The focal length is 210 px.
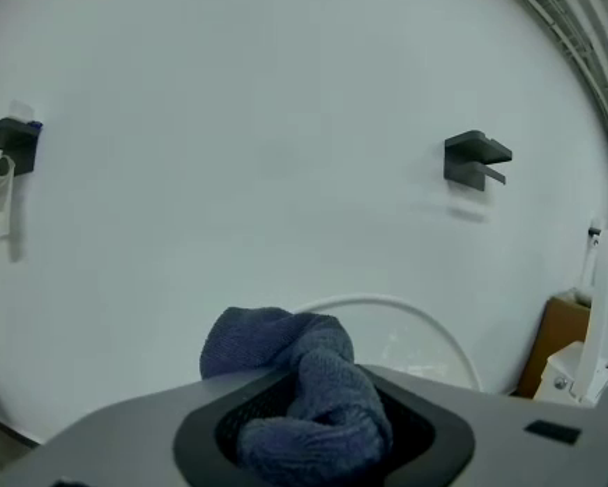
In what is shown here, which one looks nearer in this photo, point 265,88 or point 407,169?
point 265,88

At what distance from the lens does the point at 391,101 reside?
406mm

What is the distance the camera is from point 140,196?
0.33 meters

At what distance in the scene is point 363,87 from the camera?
1.287 ft

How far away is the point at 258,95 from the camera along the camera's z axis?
358 mm

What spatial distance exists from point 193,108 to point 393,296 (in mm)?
565

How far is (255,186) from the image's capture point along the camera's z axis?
1.226 ft

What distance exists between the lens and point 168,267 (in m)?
0.35

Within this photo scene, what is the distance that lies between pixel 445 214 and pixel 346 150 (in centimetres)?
29.1

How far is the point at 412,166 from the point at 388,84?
0.20 metres

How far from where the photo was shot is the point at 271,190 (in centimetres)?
37.9

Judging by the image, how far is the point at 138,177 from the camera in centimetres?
33.1

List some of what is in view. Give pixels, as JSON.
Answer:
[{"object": "bunched cloth", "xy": [301, 405]}]

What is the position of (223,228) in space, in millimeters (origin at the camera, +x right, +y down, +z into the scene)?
(-144, -29, 369)

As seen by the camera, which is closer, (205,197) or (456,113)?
(205,197)

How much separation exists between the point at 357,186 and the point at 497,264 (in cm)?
54.2

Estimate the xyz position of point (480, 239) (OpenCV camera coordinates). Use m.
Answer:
(0.500, -0.024, 0.487)
